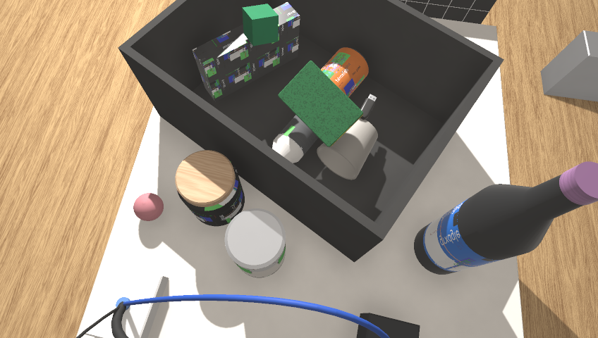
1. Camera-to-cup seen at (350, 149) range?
20.9 inches
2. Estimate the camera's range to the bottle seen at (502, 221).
13.9 inches
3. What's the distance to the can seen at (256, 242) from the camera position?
17.3 inches
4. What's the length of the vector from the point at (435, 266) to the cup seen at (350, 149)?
7.9 inches
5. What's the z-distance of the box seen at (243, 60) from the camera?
23.0 inches
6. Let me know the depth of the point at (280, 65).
26.0 inches
